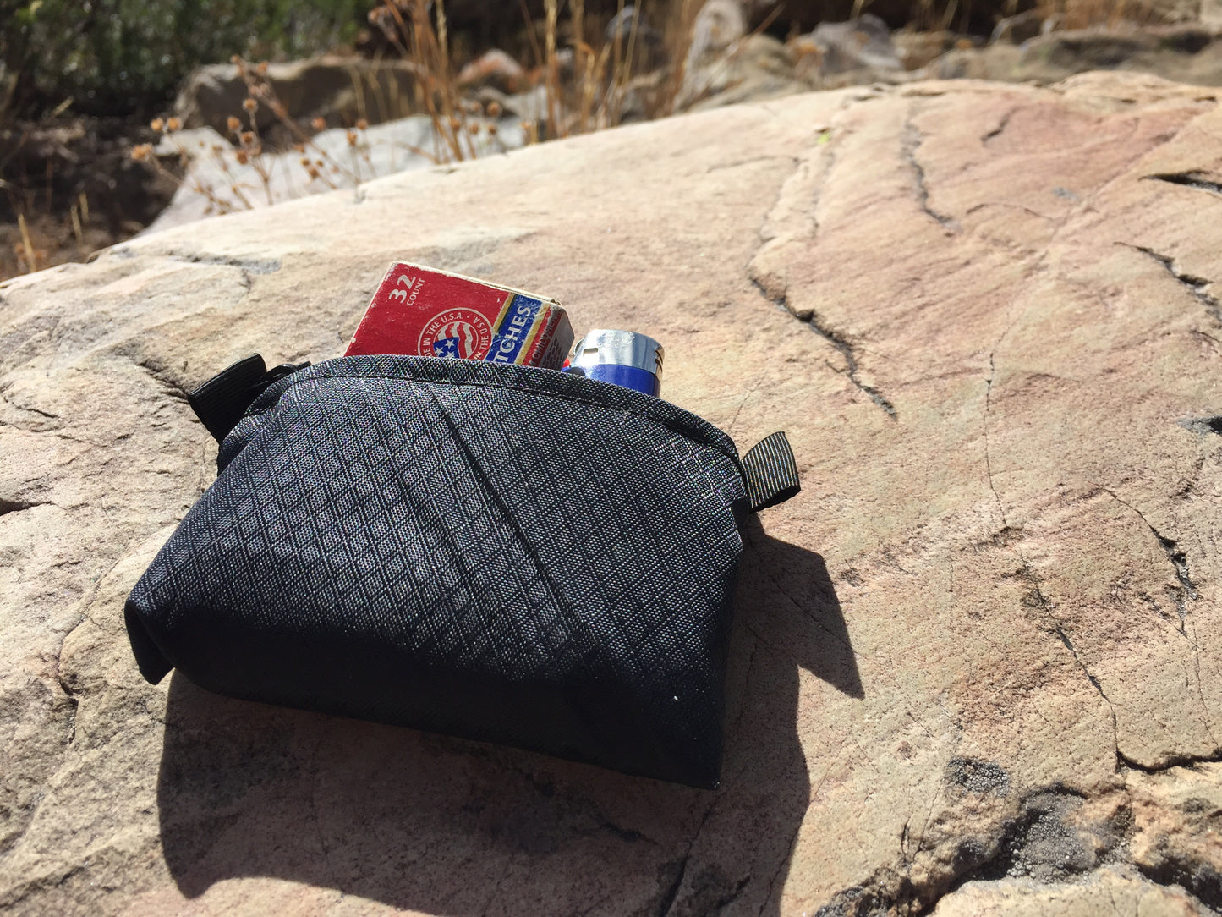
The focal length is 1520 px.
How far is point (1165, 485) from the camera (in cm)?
38.6
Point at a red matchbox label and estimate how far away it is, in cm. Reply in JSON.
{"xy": [460, 321], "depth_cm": 39.3}
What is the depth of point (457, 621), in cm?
32.3
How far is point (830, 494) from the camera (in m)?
0.392
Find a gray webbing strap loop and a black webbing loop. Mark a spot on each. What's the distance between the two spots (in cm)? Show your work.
Gray webbing strap loop: at (770, 472), depth ≈ 36.5 cm
Black webbing loop: at (235, 392), depth ≈ 38.1 cm
Offset across the image ≈ 13.4 cm
Depth offset = 38.1 − 36.5 = 1.6 cm
Total distance = √(offset across the image² + depth offset²) = √(13.4² + 1.6²) = 13.5 cm
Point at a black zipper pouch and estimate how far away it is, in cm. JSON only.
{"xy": [463, 557], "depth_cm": 33.1}
